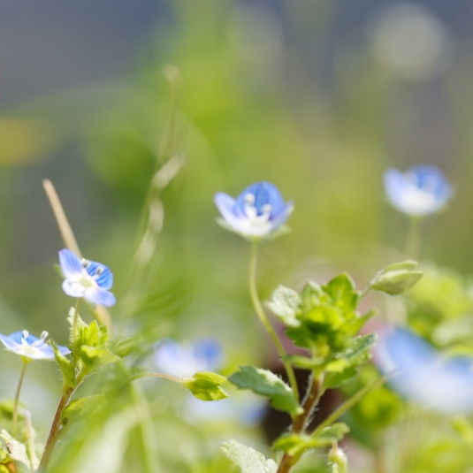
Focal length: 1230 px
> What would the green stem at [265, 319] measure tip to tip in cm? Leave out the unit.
2.3
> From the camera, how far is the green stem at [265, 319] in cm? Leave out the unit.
16.7
